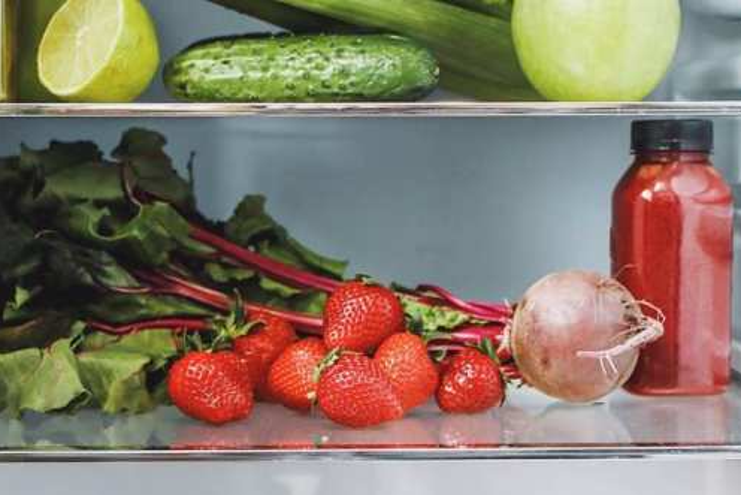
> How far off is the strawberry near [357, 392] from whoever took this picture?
It's 1.09 metres away.
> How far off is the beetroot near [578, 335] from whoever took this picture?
It's 1.11 metres away.
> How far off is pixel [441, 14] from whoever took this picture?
It's 1.20 metres away.
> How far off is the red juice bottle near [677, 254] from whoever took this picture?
It's 1.15 metres away.
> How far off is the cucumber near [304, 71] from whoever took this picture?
It's 1.15 metres away.
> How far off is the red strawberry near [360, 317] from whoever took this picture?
It's 1.14 metres away.
